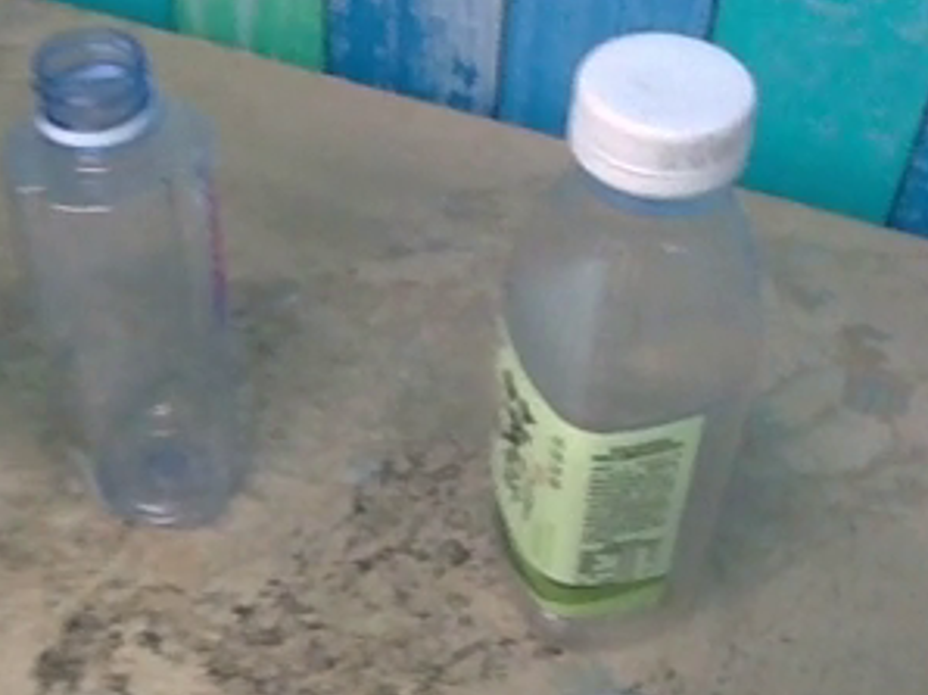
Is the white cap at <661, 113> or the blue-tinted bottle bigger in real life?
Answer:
the blue-tinted bottle
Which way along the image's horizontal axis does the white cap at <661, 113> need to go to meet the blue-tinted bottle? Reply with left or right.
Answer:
left
